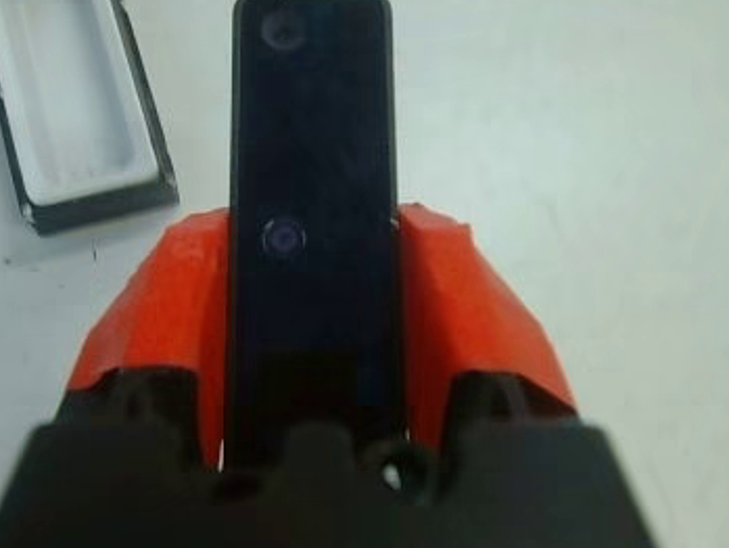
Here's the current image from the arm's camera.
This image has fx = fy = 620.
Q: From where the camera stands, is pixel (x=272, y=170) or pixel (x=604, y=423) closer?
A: pixel (x=272, y=170)
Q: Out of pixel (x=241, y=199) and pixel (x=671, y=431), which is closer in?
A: pixel (x=241, y=199)
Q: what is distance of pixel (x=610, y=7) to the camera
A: 27.3 cm
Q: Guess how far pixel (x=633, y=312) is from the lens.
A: 23.6 cm
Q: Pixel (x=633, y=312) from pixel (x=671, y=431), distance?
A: 4.3 cm
